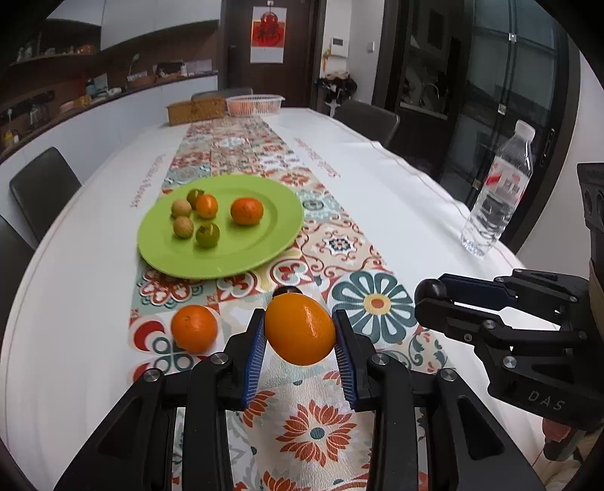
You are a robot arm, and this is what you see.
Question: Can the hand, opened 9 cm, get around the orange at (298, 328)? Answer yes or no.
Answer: Yes.

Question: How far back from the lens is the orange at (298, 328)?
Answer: 10.2 cm.

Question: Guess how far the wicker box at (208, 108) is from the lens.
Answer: 76.8 cm.

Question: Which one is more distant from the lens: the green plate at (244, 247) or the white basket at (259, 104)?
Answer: The white basket.

